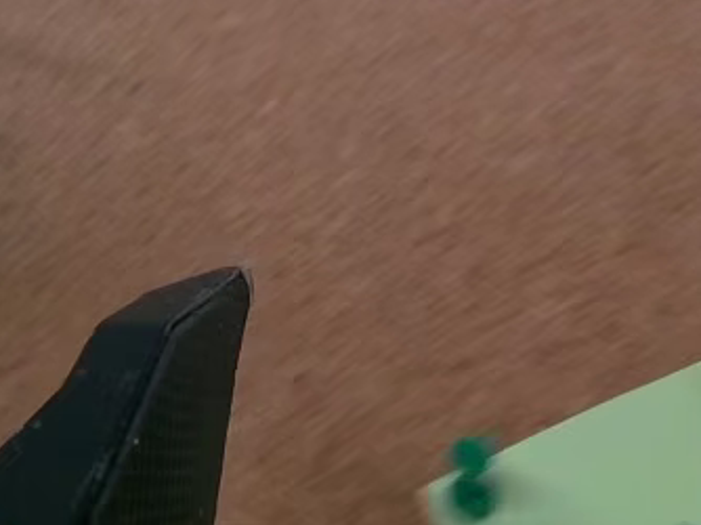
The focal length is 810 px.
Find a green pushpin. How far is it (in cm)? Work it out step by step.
Pixel: (473, 490)
Endpoints: (473, 437), (473, 519)
Span in pixels = 519 - 437 = 82 px
Real span ≈ 1.3 cm
Distance from the camera = focal length × real span / span in pixels = 810 × 1.3 / 82 = 12.8 cm
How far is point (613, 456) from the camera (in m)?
0.128
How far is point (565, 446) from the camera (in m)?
0.129
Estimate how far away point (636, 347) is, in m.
0.143
